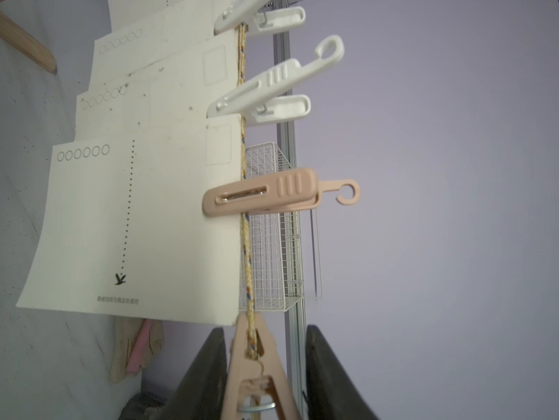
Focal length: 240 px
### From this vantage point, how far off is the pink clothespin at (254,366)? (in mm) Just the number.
80

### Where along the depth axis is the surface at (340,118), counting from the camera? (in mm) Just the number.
568

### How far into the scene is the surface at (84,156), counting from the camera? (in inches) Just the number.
6.2

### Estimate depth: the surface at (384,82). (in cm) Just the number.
55.7

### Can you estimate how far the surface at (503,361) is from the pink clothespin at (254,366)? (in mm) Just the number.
541

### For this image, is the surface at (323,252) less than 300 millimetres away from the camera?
no

